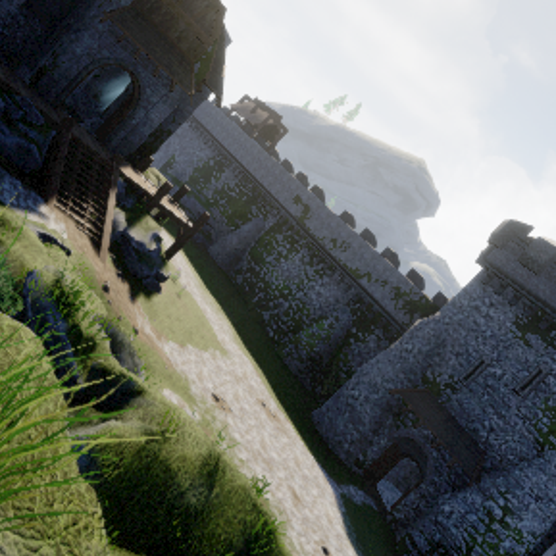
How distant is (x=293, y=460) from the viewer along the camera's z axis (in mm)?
30685

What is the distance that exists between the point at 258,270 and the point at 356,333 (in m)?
11.3

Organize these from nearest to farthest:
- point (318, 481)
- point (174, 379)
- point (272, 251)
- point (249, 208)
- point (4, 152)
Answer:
point (4, 152) → point (174, 379) → point (318, 481) → point (272, 251) → point (249, 208)

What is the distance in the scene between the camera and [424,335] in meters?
39.0

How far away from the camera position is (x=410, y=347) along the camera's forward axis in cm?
3909

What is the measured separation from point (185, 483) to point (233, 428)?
51.5 feet

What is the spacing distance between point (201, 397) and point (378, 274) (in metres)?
22.6

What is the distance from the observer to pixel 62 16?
88.7ft

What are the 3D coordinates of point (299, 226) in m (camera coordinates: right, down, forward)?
(1.53, -4.70, 52.71)

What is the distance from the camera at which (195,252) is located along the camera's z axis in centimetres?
5071

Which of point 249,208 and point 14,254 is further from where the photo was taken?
point 249,208

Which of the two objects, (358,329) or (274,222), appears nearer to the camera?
(358,329)

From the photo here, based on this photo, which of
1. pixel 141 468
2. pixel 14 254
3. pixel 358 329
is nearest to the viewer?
pixel 141 468

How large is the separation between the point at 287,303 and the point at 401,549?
20024 millimetres

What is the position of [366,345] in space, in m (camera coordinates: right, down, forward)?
(5.69, 4.12, 45.14)

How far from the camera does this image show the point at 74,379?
12067mm

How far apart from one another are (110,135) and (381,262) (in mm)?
24222

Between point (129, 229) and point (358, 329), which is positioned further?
point (358, 329)

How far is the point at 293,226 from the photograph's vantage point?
5359 centimetres

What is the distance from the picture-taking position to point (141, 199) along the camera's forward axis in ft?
96.2

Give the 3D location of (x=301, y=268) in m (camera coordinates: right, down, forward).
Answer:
(1.57, -1.16, 51.17)

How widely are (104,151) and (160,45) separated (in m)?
5.69

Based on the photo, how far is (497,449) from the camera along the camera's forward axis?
1383 inches
